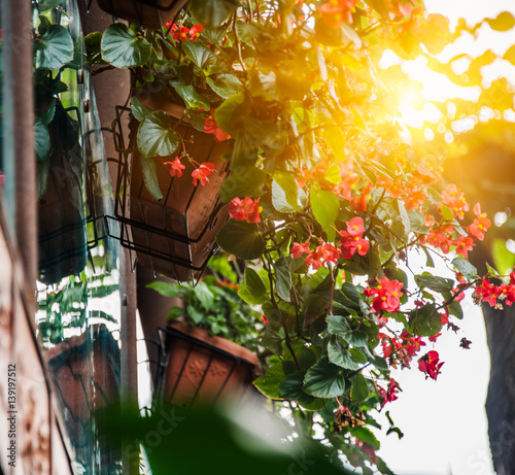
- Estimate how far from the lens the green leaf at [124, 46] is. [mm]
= 1052
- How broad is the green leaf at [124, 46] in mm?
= 64
